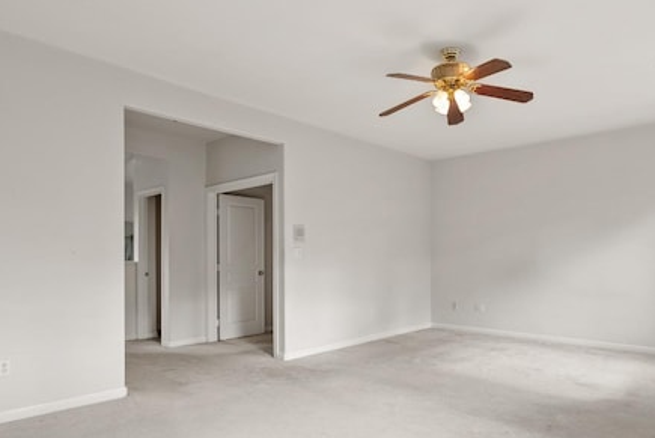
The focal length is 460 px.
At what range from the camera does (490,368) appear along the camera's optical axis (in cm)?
434

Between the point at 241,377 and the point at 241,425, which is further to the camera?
the point at 241,377

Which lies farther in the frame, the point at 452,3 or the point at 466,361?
the point at 466,361

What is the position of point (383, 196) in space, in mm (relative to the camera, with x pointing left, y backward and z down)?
(-773, -6285, -298)

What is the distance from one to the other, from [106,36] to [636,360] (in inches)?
218

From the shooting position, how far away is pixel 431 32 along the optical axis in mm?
3168

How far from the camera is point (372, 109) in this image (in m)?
4.81

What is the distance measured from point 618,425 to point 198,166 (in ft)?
17.9

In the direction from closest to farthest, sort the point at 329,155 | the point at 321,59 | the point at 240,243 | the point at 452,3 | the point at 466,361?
the point at 452,3, the point at 321,59, the point at 466,361, the point at 329,155, the point at 240,243

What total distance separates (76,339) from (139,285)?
10.2 feet

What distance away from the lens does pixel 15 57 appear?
11.8ft

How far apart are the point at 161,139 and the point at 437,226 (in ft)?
12.9

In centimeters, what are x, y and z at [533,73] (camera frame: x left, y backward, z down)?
(-170, -374, -119)

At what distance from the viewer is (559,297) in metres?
5.48

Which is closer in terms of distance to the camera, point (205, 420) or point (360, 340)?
point (205, 420)

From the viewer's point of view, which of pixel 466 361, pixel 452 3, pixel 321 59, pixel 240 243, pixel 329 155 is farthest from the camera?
pixel 240 243

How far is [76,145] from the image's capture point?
380cm

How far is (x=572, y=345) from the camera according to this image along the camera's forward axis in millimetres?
5243

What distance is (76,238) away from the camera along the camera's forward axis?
3.74 meters

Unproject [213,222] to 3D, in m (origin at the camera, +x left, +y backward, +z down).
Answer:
(1.47, -6.34, 0.06)

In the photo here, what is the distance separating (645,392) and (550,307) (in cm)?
220

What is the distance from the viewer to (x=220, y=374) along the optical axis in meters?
4.45

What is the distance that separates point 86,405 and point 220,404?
98 centimetres
